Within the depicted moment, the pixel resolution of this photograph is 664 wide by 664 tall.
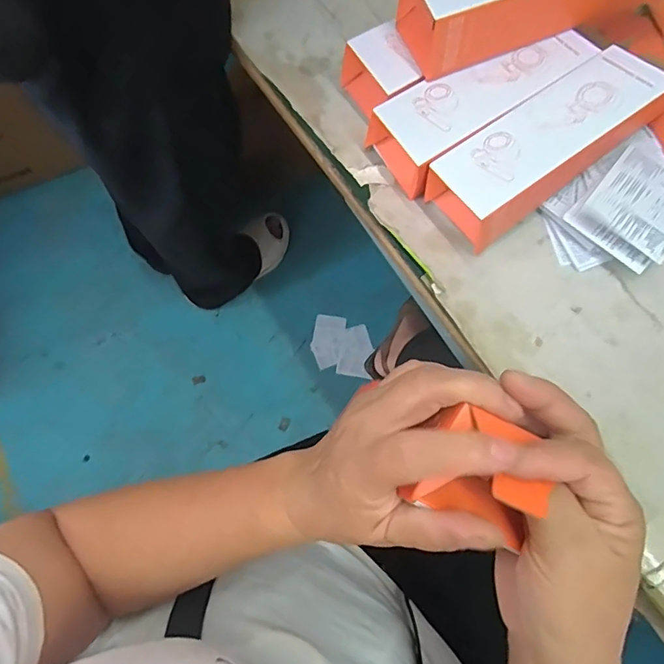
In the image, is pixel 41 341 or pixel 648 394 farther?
pixel 41 341

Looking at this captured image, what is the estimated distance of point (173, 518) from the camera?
29.6 centimetres

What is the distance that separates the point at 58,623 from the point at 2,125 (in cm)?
123.3

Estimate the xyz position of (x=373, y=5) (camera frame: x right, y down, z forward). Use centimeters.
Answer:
(4.1, -32.6, 50.7)

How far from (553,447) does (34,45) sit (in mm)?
500

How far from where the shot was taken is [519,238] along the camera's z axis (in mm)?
418

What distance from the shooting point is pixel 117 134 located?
0.528 m

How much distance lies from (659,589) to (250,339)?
971 mm

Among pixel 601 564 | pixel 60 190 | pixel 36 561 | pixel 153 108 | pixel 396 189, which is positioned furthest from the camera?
pixel 60 190

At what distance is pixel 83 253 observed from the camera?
50.70 inches

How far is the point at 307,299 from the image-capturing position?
47.10 inches

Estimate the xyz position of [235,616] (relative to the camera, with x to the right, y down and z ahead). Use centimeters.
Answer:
(-6.4, 18.8, 33.5)

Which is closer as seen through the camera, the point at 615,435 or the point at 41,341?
the point at 615,435

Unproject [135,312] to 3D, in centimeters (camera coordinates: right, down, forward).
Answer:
(-47.9, -4.7, 124.1)

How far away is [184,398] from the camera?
1.175 m

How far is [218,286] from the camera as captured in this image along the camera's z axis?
106.0 centimetres

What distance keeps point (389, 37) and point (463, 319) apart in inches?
9.39

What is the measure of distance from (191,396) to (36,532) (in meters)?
0.883

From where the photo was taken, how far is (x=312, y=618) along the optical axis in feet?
1.129

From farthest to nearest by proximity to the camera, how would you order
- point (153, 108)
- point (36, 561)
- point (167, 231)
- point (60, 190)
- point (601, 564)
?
point (60, 190) > point (167, 231) > point (153, 108) > point (36, 561) > point (601, 564)

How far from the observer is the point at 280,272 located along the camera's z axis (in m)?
1.224

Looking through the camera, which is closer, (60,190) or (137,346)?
(137,346)

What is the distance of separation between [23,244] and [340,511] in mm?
1356
